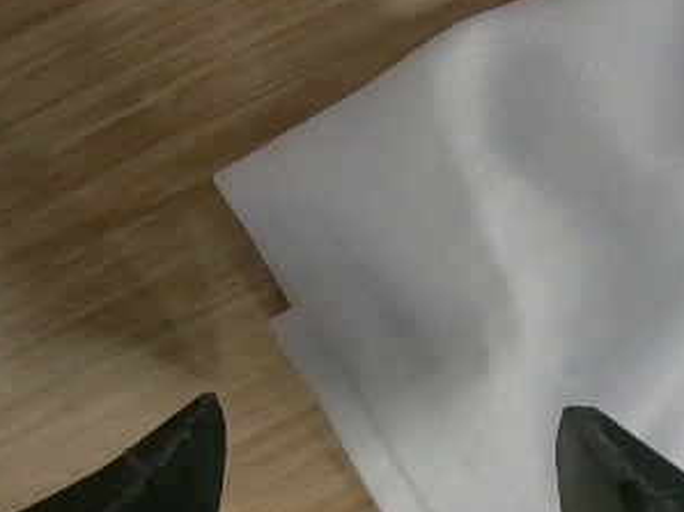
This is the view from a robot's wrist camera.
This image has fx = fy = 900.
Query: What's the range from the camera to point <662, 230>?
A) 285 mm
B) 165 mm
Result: B
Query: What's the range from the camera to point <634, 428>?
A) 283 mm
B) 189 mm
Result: B
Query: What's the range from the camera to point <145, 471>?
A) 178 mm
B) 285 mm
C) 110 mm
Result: C
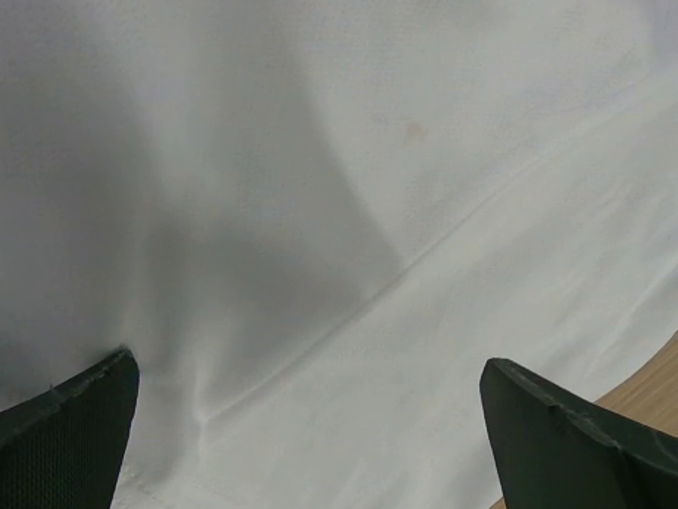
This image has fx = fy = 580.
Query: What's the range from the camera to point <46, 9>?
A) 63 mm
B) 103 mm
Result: B
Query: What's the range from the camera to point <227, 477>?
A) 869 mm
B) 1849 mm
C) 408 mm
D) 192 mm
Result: D
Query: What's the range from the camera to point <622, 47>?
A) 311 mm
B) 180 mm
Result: B
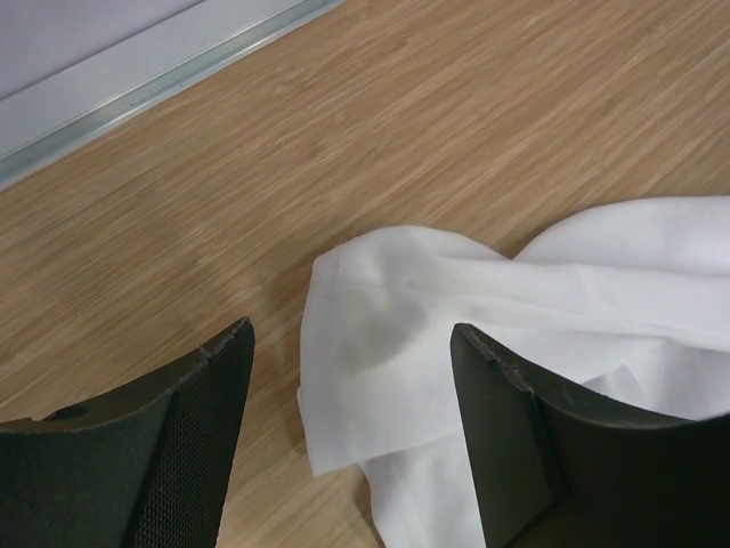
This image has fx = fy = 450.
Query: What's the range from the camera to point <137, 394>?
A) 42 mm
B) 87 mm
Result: B
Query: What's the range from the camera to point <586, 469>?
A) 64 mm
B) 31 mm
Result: A
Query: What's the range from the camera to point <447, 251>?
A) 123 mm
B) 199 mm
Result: B
